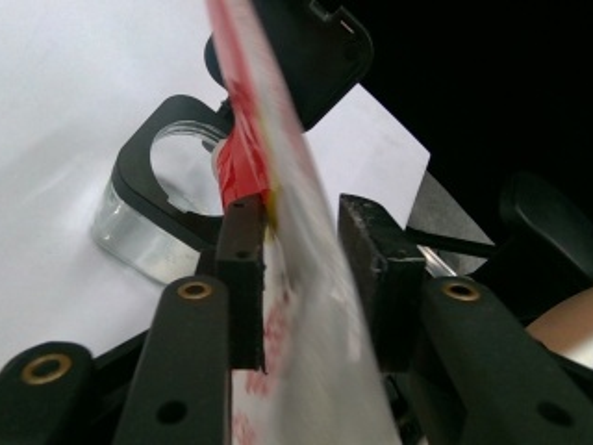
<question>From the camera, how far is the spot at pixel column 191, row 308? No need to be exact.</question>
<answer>7 centimetres</answer>
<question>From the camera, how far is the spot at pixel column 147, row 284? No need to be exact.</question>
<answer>25 centimetres</answer>
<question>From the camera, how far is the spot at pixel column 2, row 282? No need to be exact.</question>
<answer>20 centimetres</answer>
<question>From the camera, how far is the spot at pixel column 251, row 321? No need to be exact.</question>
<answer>8 centimetres</answer>
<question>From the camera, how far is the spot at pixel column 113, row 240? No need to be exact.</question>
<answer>23 centimetres</answer>
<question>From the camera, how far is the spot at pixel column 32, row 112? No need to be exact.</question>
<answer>24 centimetres</answer>
